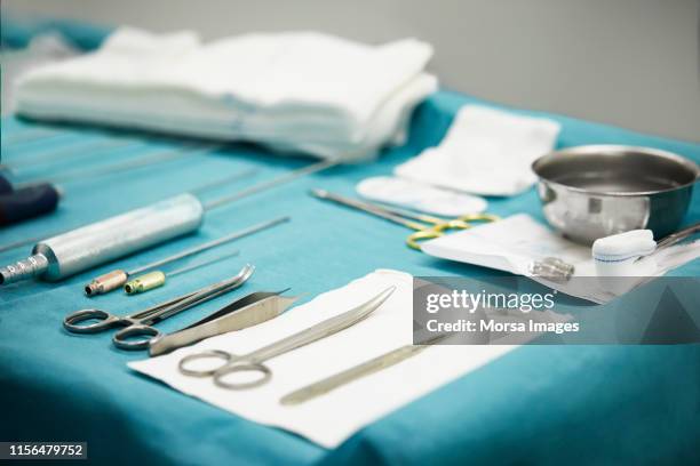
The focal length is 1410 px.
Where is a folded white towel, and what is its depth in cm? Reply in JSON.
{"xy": [240, 89], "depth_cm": 126.3}
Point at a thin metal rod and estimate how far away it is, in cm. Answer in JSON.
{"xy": [126, 165], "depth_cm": 123.9}
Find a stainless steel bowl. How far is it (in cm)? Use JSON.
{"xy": [614, 190], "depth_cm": 105.2}
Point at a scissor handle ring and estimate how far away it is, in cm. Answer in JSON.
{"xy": [243, 369], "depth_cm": 80.7}
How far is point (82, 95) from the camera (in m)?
1.361
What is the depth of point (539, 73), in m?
1.251
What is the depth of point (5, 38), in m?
1.664
